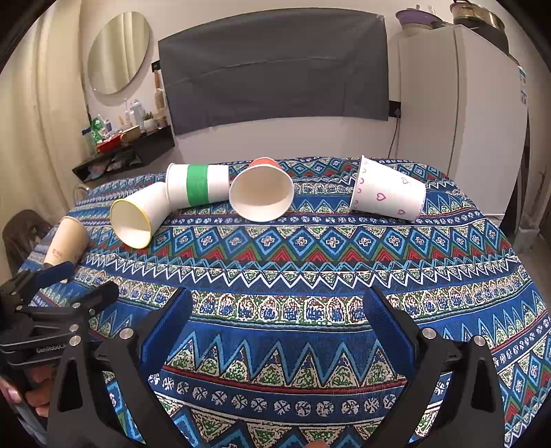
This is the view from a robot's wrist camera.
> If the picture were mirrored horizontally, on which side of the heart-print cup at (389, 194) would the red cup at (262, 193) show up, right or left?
right
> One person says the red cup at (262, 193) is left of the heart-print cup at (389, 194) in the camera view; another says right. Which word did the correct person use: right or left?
left
